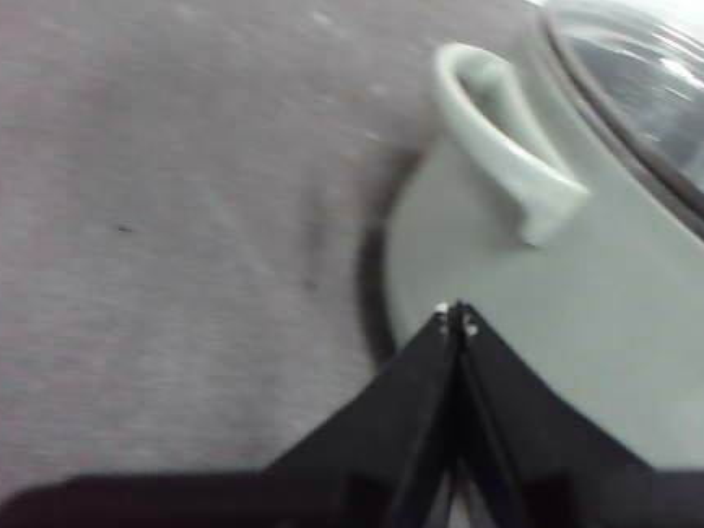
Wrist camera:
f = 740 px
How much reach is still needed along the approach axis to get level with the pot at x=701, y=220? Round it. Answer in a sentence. Measured along the approach axis, the fingertips are short of the pot at x=701, y=220 by 0.06 metres.
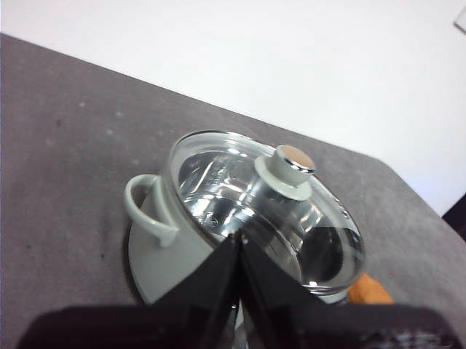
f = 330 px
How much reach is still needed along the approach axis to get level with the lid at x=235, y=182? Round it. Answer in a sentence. Measured along the approach axis, the fingertips are short of the lid at x=235, y=182 by 0.30 metres.
